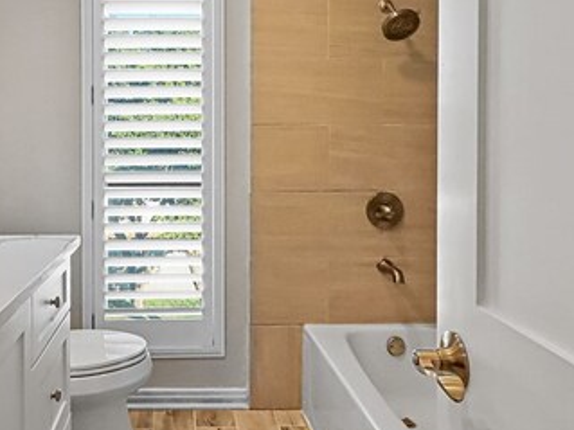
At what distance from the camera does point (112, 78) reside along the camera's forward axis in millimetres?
3167

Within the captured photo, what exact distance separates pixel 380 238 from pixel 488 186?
8.45 ft

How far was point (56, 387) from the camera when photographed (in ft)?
6.71

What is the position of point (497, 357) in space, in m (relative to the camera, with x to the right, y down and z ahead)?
(0.23, 0.16, 0.89)

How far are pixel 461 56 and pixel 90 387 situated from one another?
6.29 ft

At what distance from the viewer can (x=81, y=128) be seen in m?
3.21

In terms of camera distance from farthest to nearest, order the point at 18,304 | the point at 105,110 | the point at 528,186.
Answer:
the point at 105,110, the point at 18,304, the point at 528,186

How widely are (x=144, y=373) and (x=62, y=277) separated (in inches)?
27.8

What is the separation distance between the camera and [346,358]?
3.02 meters

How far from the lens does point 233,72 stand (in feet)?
10.7

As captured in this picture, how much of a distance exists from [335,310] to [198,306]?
2.05 ft

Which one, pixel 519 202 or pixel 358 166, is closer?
pixel 519 202

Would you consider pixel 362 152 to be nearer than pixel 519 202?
No

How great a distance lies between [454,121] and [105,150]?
2.46 m

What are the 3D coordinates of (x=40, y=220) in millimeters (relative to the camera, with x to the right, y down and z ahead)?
(-1117, 29, 3232)

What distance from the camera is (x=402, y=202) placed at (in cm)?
346

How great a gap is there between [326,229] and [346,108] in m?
0.56

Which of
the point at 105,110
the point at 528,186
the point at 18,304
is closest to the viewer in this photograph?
the point at 528,186

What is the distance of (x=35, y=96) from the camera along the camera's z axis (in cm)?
318

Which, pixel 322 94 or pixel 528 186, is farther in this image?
pixel 322 94

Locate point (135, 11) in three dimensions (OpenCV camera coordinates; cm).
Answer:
(-67, -90, 315)

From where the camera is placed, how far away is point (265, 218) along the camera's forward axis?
3361 millimetres

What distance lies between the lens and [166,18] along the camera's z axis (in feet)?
10.4
